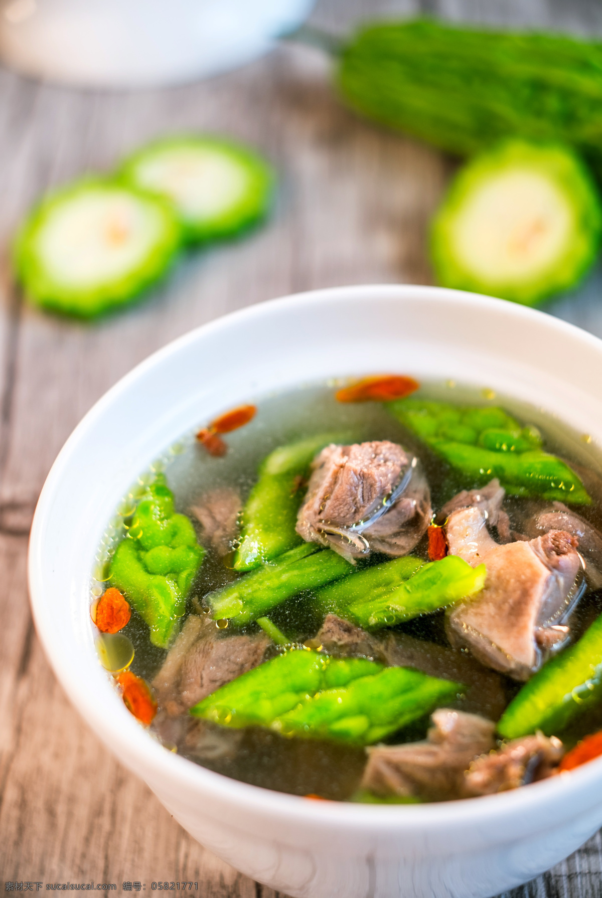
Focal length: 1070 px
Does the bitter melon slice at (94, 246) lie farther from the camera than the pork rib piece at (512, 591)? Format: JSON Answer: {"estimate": true}
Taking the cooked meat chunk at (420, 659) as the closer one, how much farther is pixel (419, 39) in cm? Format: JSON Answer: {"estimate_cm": 17.8}
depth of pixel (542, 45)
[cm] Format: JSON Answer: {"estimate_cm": 36.0}
